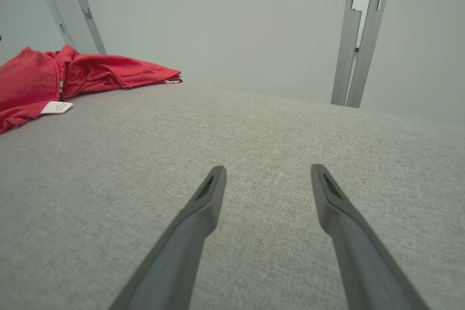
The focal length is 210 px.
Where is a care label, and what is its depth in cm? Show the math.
Location: (56, 106)
Edges: (43, 107), (71, 107)
Apparent size = 71 - 43 = 28 px
Physical size ≈ 3.7 cm
Distance = focal length * physical size / apparent size = 210 * 3.7 / 28 = 27.8 cm
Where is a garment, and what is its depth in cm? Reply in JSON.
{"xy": [41, 78], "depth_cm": 28.3}
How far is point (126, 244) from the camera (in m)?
0.117
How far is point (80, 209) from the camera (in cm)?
13.9
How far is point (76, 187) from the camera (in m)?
0.156
